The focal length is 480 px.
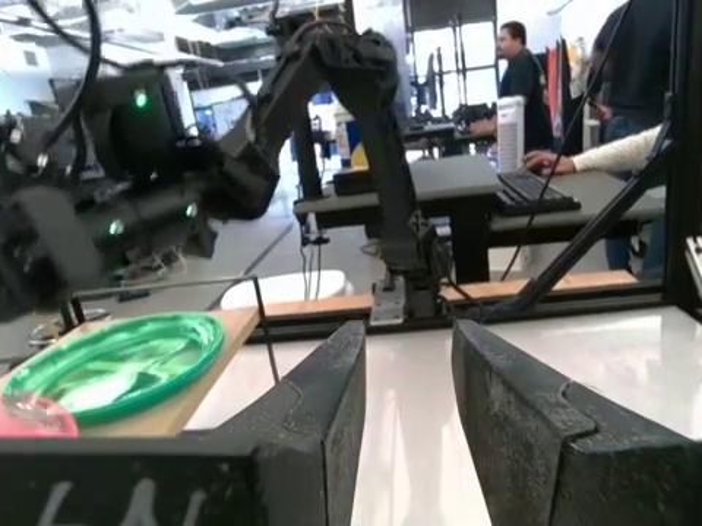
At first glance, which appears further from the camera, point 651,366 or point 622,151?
point 622,151

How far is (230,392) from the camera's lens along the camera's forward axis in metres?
0.603

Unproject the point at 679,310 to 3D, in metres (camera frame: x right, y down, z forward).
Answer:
(0.449, 0.065, 0.627)

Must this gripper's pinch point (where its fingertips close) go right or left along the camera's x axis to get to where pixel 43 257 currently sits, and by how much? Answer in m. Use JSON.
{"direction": "left", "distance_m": 0.193}

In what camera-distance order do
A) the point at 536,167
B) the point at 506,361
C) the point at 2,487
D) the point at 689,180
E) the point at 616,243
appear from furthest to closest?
the point at 536,167, the point at 616,243, the point at 689,180, the point at 506,361, the point at 2,487

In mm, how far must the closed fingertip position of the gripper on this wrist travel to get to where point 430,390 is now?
458

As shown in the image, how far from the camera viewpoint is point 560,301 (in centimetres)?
68.4

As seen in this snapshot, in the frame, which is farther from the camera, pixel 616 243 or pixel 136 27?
pixel 136 27

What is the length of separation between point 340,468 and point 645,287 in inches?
29.71

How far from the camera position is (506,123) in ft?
8.966

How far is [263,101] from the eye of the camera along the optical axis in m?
0.446

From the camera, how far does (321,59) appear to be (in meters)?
0.470

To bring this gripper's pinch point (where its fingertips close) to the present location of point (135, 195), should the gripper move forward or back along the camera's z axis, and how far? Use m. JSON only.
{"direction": "forward", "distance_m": 0.225}

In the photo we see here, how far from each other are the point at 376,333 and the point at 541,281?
0.809 ft

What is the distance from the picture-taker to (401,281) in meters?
0.823

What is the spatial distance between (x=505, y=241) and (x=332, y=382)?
0.952 metres

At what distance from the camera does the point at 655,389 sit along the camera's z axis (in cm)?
48.0

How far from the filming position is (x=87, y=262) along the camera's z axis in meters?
0.277

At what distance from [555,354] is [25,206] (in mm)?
548

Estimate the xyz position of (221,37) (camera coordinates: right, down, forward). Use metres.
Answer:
(-1.223, -2.138, 4.512)

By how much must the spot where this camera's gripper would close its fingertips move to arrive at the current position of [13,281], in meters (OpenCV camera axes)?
(-0.213, -0.009, 0.175)

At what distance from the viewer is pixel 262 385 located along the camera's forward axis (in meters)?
0.606

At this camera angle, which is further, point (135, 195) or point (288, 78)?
point (288, 78)

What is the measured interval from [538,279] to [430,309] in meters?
0.159

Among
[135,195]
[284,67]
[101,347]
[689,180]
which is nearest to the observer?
[135,195]

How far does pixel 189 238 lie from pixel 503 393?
1.120 ft

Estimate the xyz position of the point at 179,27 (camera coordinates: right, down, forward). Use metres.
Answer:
(-1.595, -2.194, 4.435)
